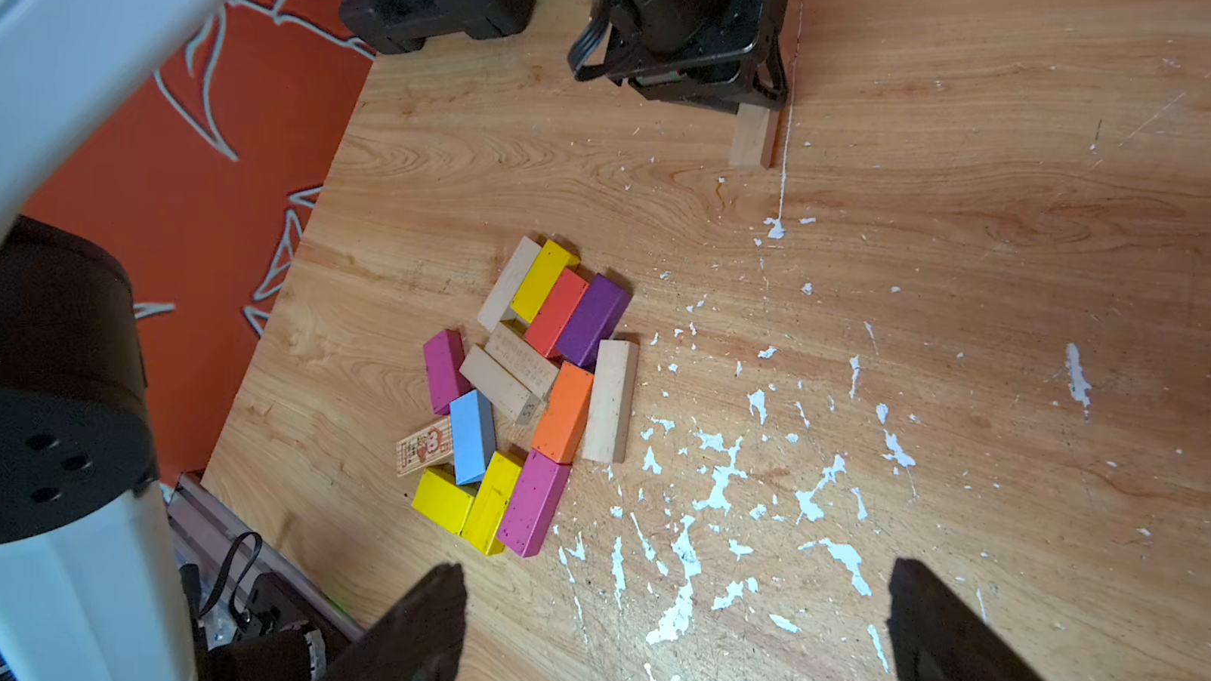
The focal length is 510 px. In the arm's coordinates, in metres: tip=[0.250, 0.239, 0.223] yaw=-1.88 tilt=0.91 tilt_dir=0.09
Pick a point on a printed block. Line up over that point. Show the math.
Printed block: at (424, 447)
Spot straight below the gripper: (855, 533)
Gap right in the picture ≈ -0.316 m
Gap up in the picture ≈ 0.050 m
Picture right, in the arm's axes = (cos(yaw), sin(yaw)) = (cos(-1.88), sin(-1.88)) = (-0.304, -0.953)
Picture up, in the arm's axes = (-sin(yaw), cos(yaw)) = (0.953, -0.304)
Move = gap right × picture right + gap up × picture up = -0.316 × (-0.304, -0.953) + 0.050 × (0.953, -0.304) = (0.144, 0.286) m
Goal = tip + move = (0.250, 0.239) + (0.144, 0.286) = (0.394, 0.525) m
Length of the move = √(0.144² + 0.286²) = 0.320 m
Lined up to begin with (within 0.02 m)? 0.320 ≥ 0.02, so no
